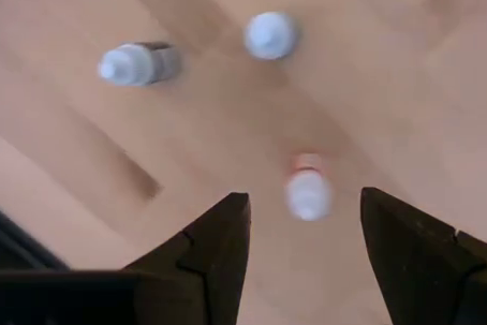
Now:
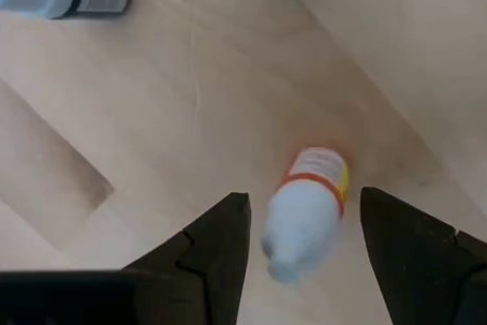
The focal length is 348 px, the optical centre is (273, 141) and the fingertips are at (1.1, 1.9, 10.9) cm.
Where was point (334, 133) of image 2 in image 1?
[307, 144]
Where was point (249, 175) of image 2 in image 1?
[255, 174]
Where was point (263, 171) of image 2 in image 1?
[264, 171]
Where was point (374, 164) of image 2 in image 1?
[337, 161]
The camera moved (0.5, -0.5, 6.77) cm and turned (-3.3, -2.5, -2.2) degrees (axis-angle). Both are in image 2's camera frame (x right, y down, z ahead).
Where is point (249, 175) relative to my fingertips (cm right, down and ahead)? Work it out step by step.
In image 1: (255, 174)
Lens distortion: small
With the camera's turn undone = (255, 174) rotated by (3.3, 2.5, 2.2) degrees = (269, 153)
Shift in y = 153 − 175 = -22 px
Pixels from centre = 153 − 141 = 12 px
Depth = (focal length × move down − pixels from centre × move ahead) ÷ shift = (348 × (-0.5) − 12 × 6.77) ÷ (-22) = (-174 − 81.24) ÷ (-22) = -255.24 ÷ (-22) = 11.6 cm
Right of the camera = (x − centre x) × depth ÷ focal length = (249 − 273) × 11.6 ÷ 348 = -0.8 cm
Down from the camera = (y − centre y) × depth ÷ focal length = (175 − 141) × 11.6 ÷ 348 = 1.1 cm
From the fingertips = (right, down, depth) − fingertips = (-0.8, 1.1, 11.6) − (1.1, 1.9, 10.9) = (-1.9, -0.8, 0.7) cm
Would the fingertips close on that exact spot? maybe
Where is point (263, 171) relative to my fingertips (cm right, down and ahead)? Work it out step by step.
In image 1: (264, 171)
Lens distortion: small
With the camera's turn undone = (264, 171) rotated by (3.3, 2.5, 2.2) degrees = (278, 151)
Shift in y = 151 − 171 = -20 px
Pixels from centre = 151 − 141 = 10 px
Depth = (focal length × move down − pixels from centre × move ahead) ÷ shift = (348 × (-0.5) − 10 × 6.77) ÷ (-20) = (-174 − 67.7) ÷ (-20) = -241.7 ÷ (-20) = 12.1 cm
Right of the camera = (x − centre x) × depth ÷ focal length = (263 − 273) × 12.1 ÷ 348 = -0.3 cm
Down from the camera = (y − centre y) × depth ÷ focal length = (171 − 141) × 12.1 ÷ 348 = 1.0 cm
From the fingertips = (right, down, depth) − fingertips = (-0.3, 1.0, 12.1) − (1.1, 1.9, 10.9) = (-1.4, -0.9, 1.2) cm
Would the fingertips close on that exact spot? maybe
